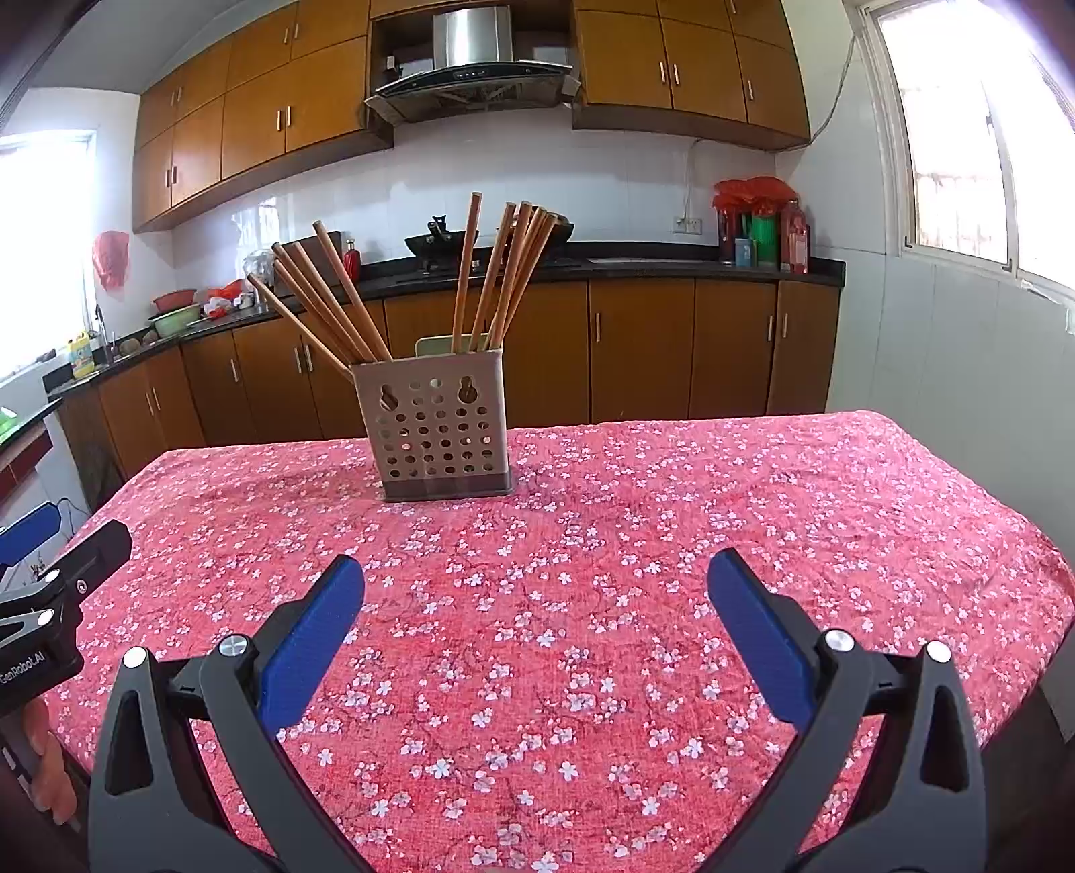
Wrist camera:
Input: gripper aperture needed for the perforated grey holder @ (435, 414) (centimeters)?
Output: Around 12 centimeters, I'd say.
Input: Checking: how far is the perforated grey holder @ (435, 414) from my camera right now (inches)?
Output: Depth: 14 inches.
